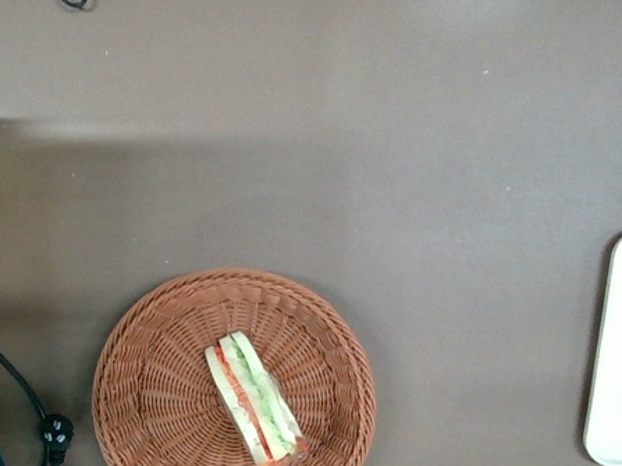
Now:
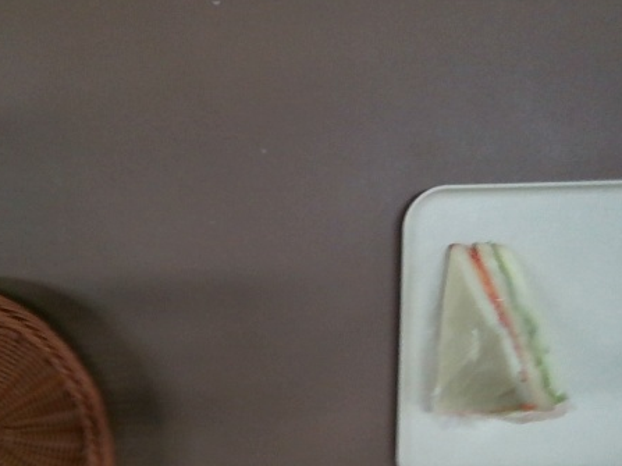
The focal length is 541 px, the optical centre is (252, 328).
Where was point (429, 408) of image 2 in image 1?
[614, 400]
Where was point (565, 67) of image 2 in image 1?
out of view
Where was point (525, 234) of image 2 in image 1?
out of view
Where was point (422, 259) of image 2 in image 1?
out of view
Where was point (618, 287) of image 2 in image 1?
out of view
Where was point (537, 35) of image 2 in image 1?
out of view
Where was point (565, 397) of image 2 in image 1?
out of view
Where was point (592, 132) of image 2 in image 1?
out of view
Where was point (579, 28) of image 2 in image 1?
out of view
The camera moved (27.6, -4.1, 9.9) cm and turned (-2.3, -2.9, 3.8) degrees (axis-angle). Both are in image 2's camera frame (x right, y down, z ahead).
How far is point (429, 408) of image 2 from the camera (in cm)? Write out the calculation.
Same point in image 1: (614, 400)
Lens distortion: small
With the camera's turn undone = (614, 400) rotated by (2.3, 2.9, -3.8) degrees = (657, 354)
Shift in x = 657 - 429 = 228 px
Pixels from centre = 657 - 252 = 405 px
Depth = (focal length * move right - pixels from centre * move ahead) / shift = (541 * 27.6 - 405 * 9.9) / 228 = (14931.6 - 4009.5) / 228 = 10922.1 / 228 = 47.9 cm
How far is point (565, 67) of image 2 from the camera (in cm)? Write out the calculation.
Same point in image 1: out of view, so can't triangulate
Depth by eye ≈ 41.4 cm
